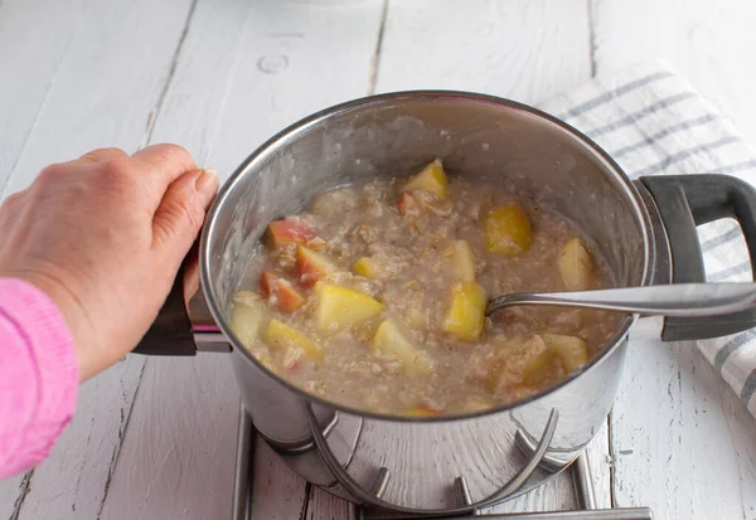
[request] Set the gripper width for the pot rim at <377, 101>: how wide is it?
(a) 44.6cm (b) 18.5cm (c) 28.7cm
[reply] b
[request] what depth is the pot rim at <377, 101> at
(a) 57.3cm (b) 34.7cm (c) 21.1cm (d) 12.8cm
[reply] a
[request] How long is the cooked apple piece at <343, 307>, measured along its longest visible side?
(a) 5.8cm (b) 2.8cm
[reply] b
